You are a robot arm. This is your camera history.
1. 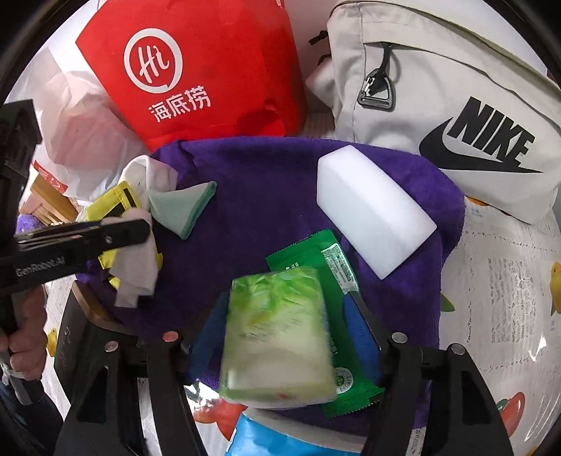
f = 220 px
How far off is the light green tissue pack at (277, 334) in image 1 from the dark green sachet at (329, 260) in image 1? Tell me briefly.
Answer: Close to 2.8 inches.
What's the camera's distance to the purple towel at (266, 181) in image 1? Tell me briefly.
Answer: Depth: 8.2 inches.
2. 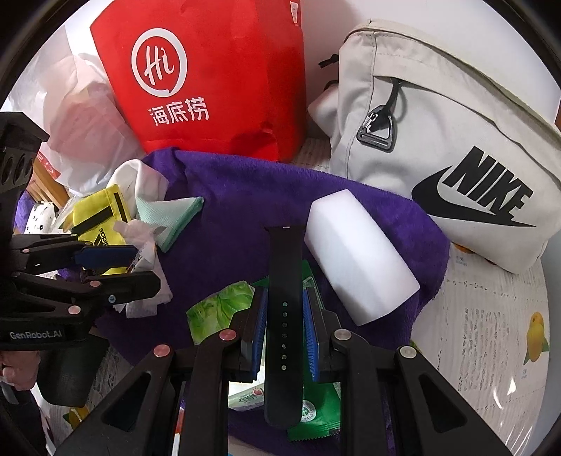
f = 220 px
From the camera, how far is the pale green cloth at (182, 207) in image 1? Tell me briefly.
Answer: Roughly 7.5 inches from the viewpoint.
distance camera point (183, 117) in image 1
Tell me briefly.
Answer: Depth: 7.9 inches.
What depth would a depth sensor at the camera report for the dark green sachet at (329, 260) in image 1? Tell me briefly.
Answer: Somewhere near 5.9 inches.
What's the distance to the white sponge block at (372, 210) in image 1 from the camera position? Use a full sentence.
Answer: The camera is 4.4 inches from the white sponge block at (372, 210) in image 1.
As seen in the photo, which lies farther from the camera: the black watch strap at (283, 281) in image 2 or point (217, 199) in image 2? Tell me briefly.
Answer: Point (217, 199) in image 2 lies farther out.
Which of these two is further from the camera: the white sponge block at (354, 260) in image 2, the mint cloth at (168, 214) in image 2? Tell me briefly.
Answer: The farther one is the mint cloth.
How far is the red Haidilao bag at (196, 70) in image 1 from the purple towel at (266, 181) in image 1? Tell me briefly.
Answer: About 5.4 inches, straight-line.
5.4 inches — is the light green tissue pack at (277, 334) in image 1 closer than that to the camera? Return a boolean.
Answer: True
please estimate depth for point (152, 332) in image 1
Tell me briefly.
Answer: Looks like 5.3 inches.
